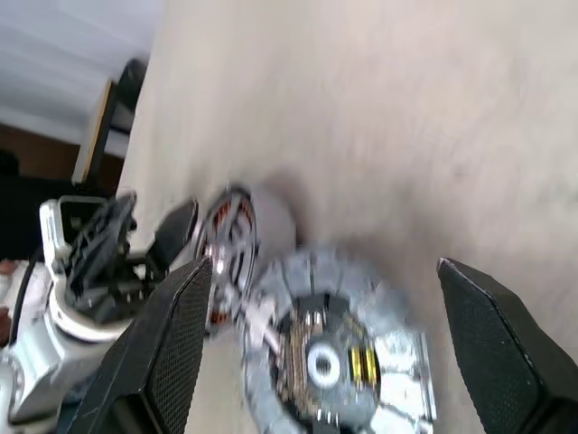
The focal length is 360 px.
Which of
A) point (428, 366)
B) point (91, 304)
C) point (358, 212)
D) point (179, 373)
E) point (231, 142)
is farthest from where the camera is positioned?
point (231, 142)

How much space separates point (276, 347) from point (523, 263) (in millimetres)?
88

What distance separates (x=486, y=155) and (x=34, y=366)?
30.2 cm

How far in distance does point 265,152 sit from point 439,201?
139 mm

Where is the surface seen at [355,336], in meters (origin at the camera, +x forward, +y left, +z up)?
(0.117, -0.023, -0.040)

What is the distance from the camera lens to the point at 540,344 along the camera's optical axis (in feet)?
0.220

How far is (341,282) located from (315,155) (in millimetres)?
92

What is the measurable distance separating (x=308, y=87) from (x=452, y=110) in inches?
4.15

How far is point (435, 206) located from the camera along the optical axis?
0.427ft

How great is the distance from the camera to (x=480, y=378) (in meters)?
0.078

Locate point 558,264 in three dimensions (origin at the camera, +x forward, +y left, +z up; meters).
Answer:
(0.099, -0.076, -0.014)

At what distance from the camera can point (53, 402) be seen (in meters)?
0.284

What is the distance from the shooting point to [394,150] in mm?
152

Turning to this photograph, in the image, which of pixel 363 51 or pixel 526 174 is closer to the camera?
pixel 526 174

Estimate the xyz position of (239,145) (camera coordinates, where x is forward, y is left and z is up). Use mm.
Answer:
(278, 35, 54)

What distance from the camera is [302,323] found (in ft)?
0.429

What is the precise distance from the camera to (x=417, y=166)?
14.0cm

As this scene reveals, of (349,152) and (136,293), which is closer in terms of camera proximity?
(349,152)

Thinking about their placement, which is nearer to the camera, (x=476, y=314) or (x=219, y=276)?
(x=476, y=314)

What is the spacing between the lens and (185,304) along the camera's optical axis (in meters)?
0.082

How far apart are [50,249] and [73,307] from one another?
59mm

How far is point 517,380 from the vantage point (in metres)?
0.066

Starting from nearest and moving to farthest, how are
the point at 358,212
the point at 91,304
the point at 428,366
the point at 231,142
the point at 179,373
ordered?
the point at 179,373 → the point at 428,366 → the point at 358,212 → the point at 91,304 → the point at 231,142
